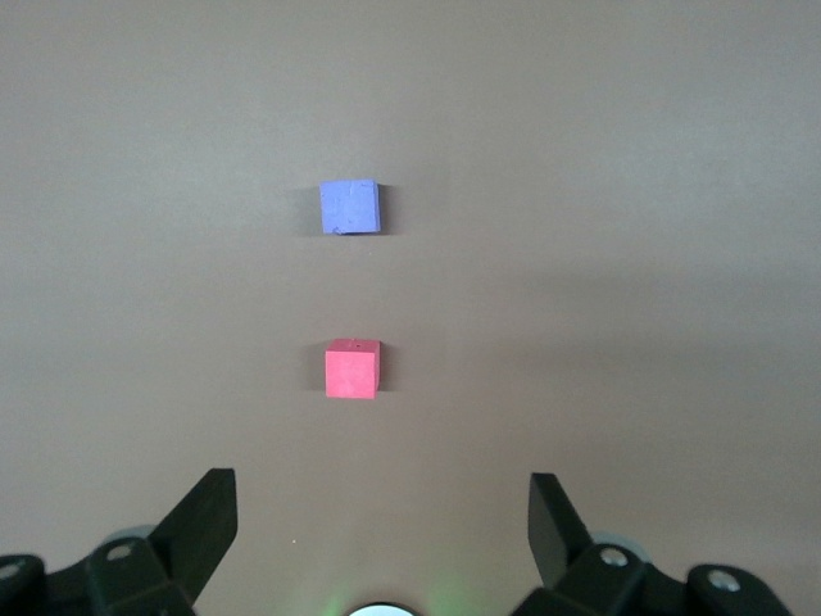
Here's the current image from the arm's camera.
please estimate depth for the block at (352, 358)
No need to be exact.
Roughly 0.60 m.

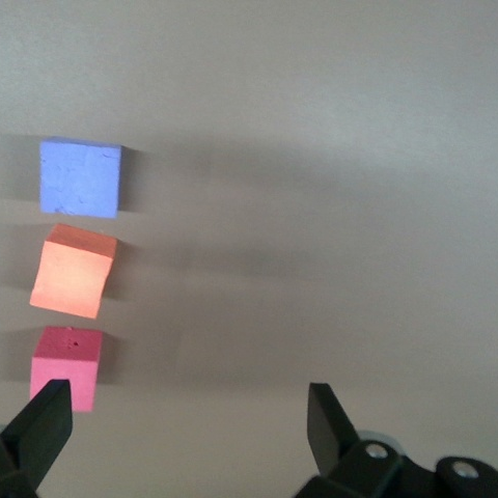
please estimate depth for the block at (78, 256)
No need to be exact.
Roughly 0.35 m.

